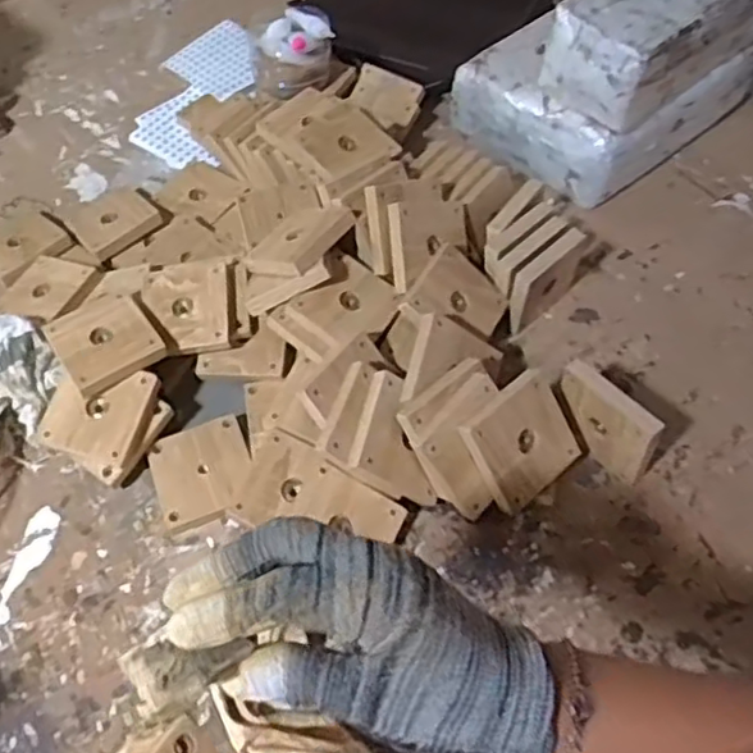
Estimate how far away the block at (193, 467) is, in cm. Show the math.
Opposite edges: (155, 491), (250, 457)
Real size ≈ 8.6 cm
Size in pixels = √((250 − 155)² + (491 − 457)²) = 101 px
Focal length ≈ 790 px
Distance from the camera = focal length × real size / size in pixels = 790 × 8.6 / 101 = 67.3 cm
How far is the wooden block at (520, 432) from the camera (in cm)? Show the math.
Opposite edges: (479, 471), (561, 407)
Real size ≈ 8.2 cm
Size in pixels = √((561 − 479)² + (471 − 407)²) = 104 px
Distance from the camera = focal length × real size / size in pixels = 790 × 8.2 / 104 = 62.3 cm
